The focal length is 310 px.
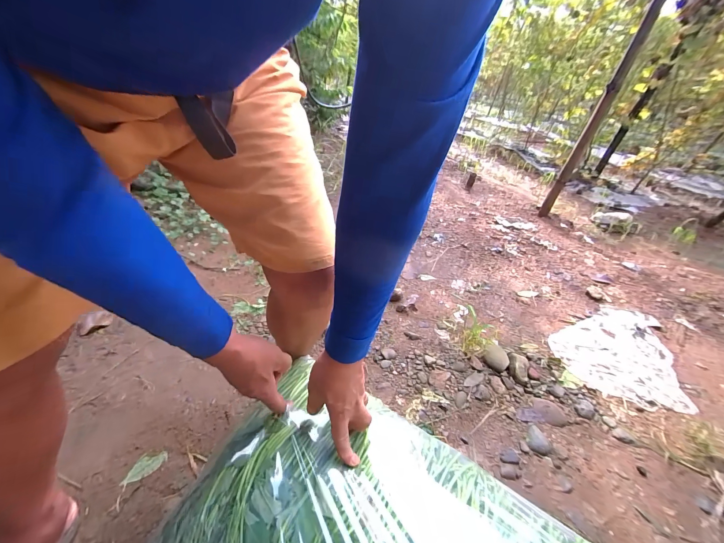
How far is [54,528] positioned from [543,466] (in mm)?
910

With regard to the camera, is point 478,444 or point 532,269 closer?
point 478,444

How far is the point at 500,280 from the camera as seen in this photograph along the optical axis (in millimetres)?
1265

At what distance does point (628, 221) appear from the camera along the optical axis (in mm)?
1987

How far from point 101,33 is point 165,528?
20.41 inches

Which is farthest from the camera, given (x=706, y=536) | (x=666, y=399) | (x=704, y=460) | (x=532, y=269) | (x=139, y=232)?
(x=532, y=269)

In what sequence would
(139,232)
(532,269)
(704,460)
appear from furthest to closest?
(532,269) > (704,460) > (139,232)

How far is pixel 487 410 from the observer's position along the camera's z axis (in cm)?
78.5

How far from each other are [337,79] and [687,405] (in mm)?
1212

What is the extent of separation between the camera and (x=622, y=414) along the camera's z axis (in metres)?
0.798

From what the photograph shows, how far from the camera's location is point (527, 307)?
1114mm

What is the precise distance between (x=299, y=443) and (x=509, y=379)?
64.6cm

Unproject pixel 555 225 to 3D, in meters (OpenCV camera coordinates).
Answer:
(1.099, -0.259, 1.729)

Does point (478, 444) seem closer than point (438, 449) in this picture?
No

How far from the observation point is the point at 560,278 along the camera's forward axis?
4.177ft

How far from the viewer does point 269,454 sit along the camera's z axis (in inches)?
16.60

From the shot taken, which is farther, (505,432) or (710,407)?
(710,407)

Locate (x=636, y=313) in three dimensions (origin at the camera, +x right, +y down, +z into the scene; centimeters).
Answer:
(99.9, 15.1, 110.9)

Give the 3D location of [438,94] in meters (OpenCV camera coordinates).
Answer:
(0.059, -0.136, 0.234)

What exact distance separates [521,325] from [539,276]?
0.350 metres

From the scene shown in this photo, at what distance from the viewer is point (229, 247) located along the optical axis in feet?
4.142

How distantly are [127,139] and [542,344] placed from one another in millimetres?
1108

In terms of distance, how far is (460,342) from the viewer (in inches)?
37.47
